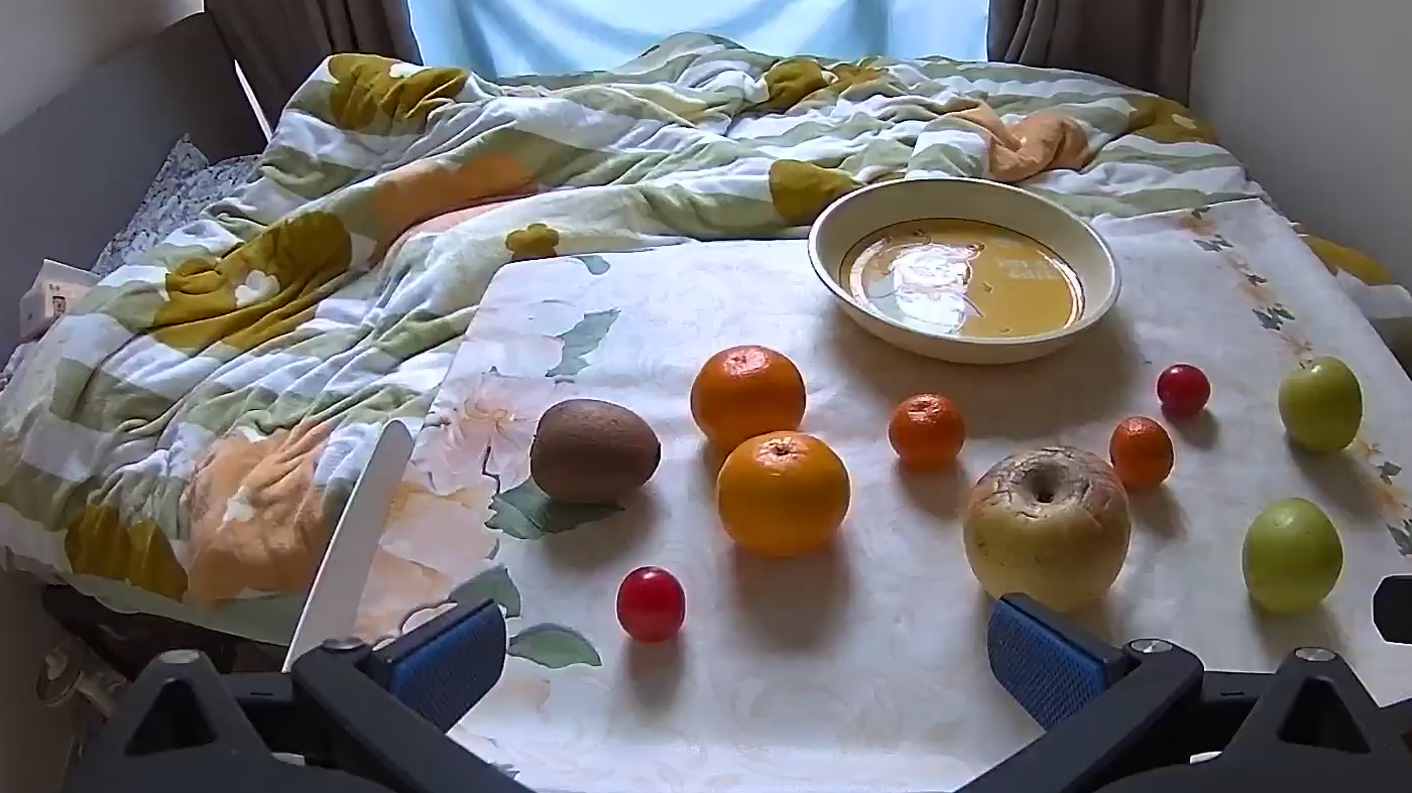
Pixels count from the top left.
[request] Which would need the smaller protective sleeve, the kiwi or the cherry tomato located at column 648, row 599?
[reply] the cherry tomato
[request] Comparing the cherry tomato located at column 648, row 599 with the orange located at column 783, row 485, is it an error to call the cherry tomato located at column 648, row 599 the larger one?
[reply] yes
